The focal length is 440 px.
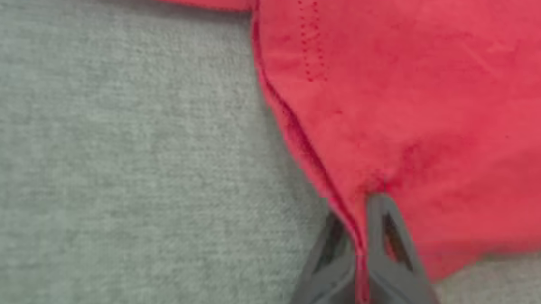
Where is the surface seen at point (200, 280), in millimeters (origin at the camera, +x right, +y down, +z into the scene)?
(-13, 25, 86)

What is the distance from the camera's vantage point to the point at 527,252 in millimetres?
112

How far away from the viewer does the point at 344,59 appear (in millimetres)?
138

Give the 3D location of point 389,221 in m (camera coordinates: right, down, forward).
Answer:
(0.027, 0.015, 0.094)

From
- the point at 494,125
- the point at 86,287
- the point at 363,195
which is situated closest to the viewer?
the point at 86,287

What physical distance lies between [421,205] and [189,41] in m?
0.08

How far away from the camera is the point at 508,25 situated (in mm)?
158

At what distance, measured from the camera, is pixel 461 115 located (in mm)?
134

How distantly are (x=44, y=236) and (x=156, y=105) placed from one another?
3.9 cm

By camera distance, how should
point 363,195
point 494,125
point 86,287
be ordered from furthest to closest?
point 494,125
point 363,195
point 86,287

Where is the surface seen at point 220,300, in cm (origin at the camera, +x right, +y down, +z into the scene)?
(-0.9, 2.9, 8.4)

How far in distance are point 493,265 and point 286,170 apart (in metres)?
0.06

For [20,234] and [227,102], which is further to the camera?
[227,102]

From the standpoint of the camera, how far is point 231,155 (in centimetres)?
10.6

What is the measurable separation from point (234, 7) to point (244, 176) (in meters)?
0.07

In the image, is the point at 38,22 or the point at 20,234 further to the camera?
the point at 38,22

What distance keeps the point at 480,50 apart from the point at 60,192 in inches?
5.40

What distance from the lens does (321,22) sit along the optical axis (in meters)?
0.14

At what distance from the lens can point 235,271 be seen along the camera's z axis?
0.09 m

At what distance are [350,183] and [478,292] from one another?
0.04m

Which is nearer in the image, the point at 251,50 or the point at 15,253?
the point at 15,253

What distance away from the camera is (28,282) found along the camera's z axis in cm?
8.0

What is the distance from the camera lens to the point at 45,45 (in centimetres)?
11.4
